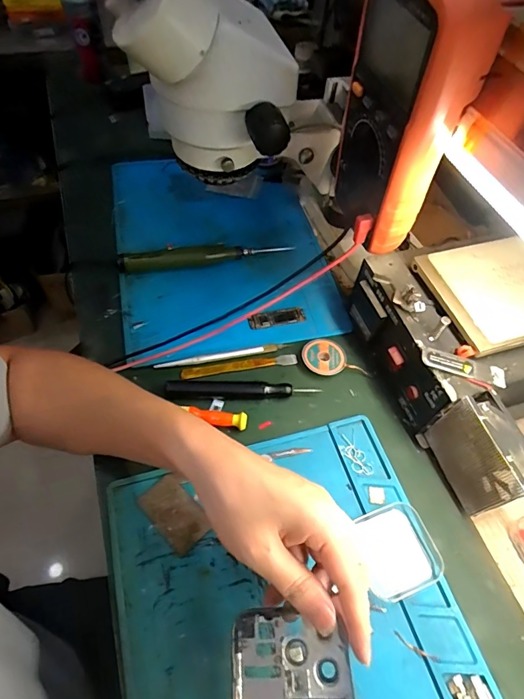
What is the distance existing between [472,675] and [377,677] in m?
0.068

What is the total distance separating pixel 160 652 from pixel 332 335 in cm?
32.5

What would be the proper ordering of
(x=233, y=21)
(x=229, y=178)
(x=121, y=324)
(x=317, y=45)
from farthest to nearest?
(x=317, y=45)
(x=121, y=324)
(x=229, y=178)
(x=233, y=21)

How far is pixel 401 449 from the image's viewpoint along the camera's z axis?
1.322 ft

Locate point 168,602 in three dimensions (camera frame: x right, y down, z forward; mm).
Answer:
(-71, 191, 320)

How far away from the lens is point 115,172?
23.46 inches

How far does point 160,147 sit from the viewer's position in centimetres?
64.7

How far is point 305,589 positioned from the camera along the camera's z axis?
0.831 feet

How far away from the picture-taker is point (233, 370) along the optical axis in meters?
0.442

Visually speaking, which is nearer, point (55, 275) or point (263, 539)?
point (263, 539)

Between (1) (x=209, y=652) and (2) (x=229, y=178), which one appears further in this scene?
(2) (x=229, y=178)

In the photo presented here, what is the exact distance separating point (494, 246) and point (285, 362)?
0.775 feet

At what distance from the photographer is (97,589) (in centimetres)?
54.3

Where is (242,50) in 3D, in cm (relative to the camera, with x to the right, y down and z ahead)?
(-1.4, -21.9, 31.0)

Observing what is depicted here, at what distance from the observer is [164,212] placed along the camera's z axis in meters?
0.577

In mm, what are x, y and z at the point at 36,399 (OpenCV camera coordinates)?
(-185, 41, 347)

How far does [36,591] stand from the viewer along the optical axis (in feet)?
1.745

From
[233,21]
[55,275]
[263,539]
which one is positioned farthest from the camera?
[55,275]

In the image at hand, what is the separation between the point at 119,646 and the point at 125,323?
0.292 metres

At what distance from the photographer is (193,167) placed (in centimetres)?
40.5

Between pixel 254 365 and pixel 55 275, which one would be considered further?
pixel 55 275

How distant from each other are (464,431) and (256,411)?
0.184 metres

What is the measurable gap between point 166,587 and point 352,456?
0.190 meters
